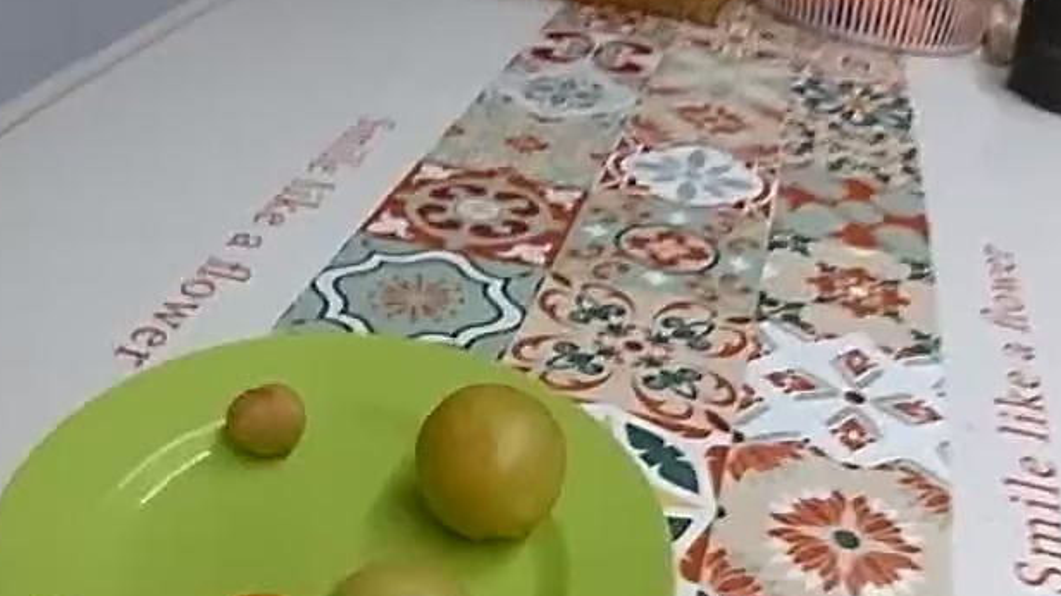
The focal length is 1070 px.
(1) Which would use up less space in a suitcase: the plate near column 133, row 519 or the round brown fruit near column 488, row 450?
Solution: the round brown fruit
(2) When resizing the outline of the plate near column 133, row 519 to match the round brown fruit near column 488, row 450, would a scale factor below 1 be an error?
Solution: no
